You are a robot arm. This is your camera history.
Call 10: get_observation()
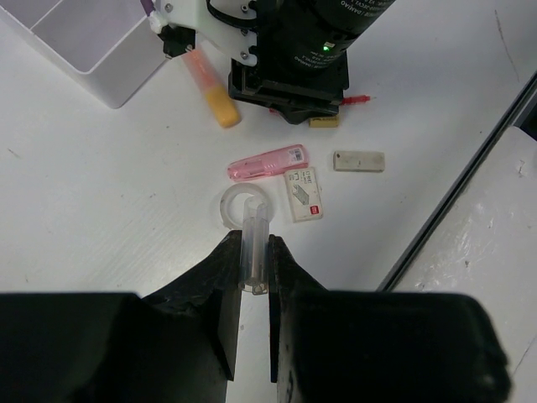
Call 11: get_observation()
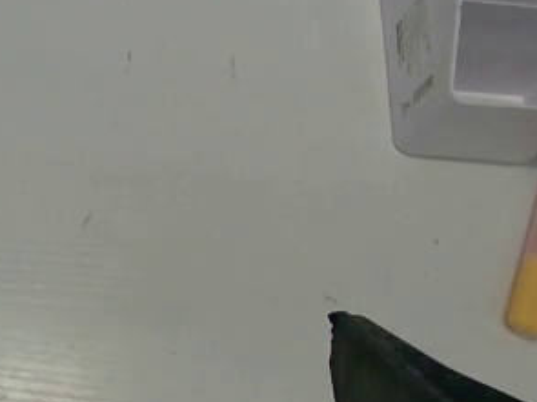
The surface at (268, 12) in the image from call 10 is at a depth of 234 mm.
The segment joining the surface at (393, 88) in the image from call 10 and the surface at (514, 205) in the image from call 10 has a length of 187 mm.
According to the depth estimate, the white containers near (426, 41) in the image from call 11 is 416 mm from the camera.
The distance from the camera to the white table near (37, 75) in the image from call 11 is 406 mm.
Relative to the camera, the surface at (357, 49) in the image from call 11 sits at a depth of 472 mm.
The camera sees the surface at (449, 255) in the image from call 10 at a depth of 348 mm.
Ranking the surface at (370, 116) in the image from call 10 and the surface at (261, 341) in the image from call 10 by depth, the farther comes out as the surface at (370, 116) in the image from call 10.
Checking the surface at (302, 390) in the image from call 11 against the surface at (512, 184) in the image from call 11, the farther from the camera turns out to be the surface at (512, 184) in the image from call 11.
